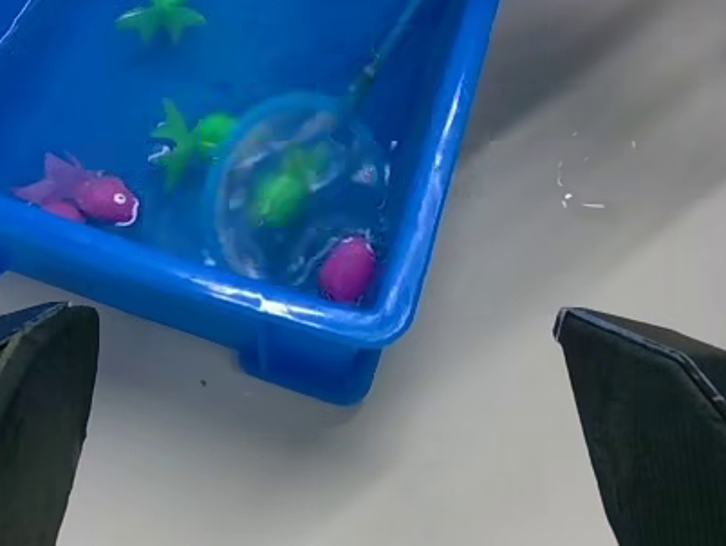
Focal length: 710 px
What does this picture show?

A blue plastic tub of water holds pink and green toy fish and a round net, on a pale surface with two dark gripper fingers at the photo's lower edges.

Which is more close to camera, pixel (60, 51) or pixel (670, 107)?

pixel (60, 51)

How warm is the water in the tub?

I can't tell the water's temperature from a photo.

Depth of the green fish at (167, 4) from the viewer? A rough figure will do.

275 mm

The pink fish at (83, 188) — depth? A rough figure will do.

238 mm

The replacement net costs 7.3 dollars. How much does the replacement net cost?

It costs 7.3 dollars.

